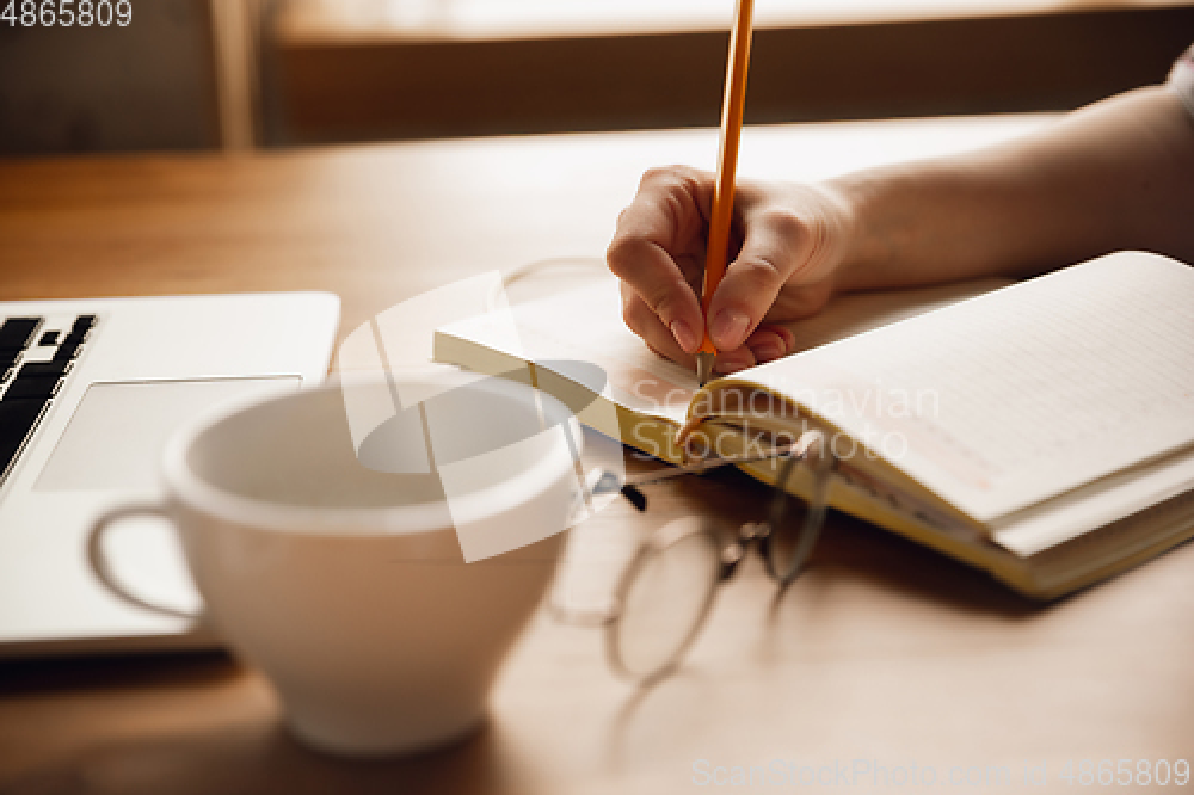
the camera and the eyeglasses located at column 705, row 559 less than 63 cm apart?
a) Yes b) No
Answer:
a) Yes
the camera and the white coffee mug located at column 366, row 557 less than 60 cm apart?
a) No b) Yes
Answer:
b) Yes
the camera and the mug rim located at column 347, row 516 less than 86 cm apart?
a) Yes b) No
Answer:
a) Yes
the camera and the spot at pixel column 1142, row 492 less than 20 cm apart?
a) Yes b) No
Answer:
b) No
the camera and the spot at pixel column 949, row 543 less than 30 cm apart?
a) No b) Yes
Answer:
a) No
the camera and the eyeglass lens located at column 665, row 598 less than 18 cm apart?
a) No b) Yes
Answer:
a) No
